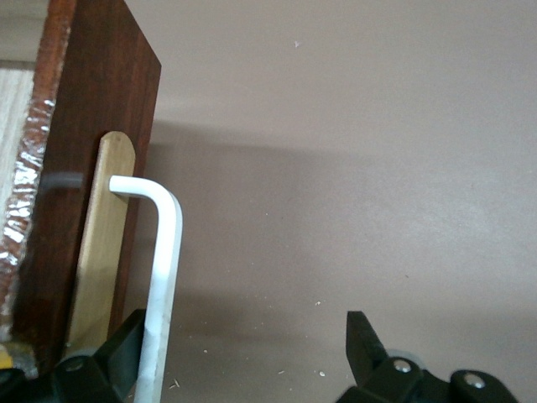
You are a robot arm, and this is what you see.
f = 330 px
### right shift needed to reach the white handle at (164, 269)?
no

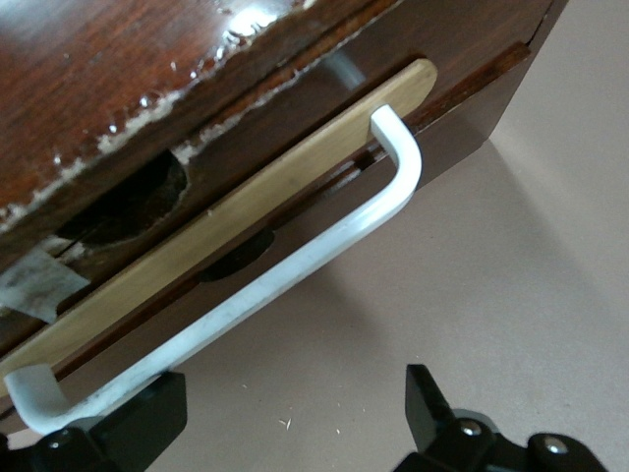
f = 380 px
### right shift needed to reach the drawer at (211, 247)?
no

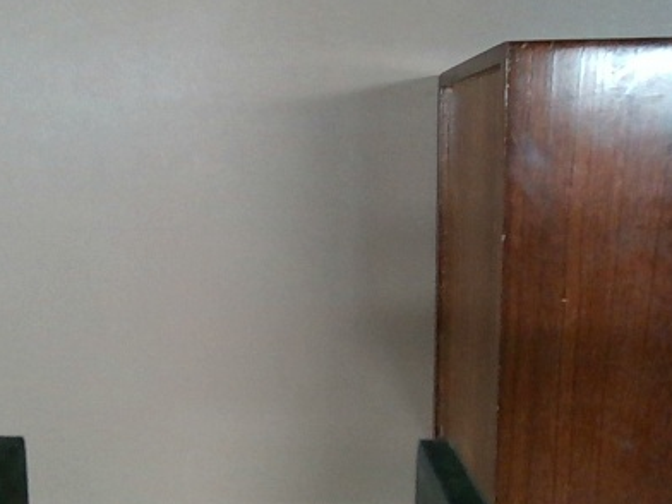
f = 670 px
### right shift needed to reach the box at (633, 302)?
yes

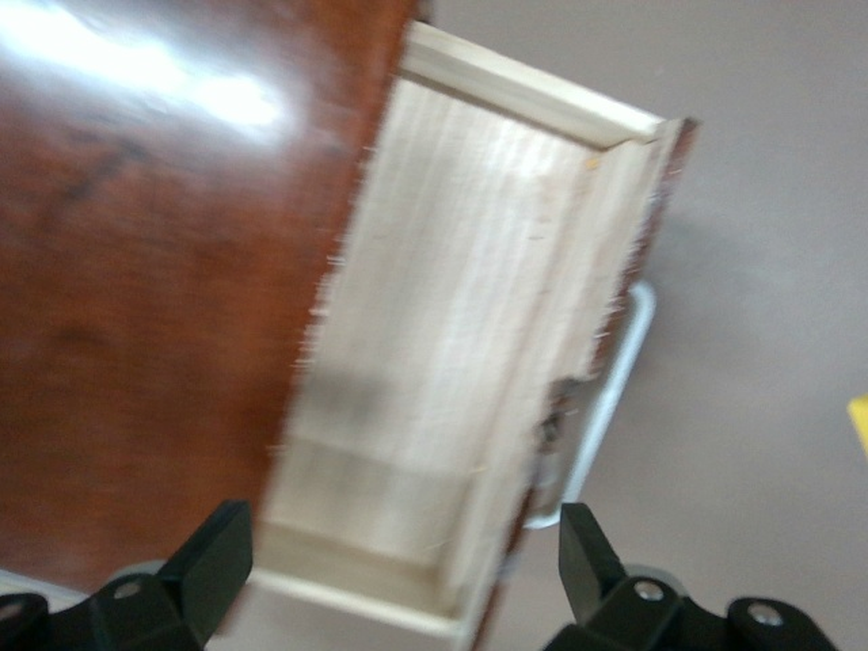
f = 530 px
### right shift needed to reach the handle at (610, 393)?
yes

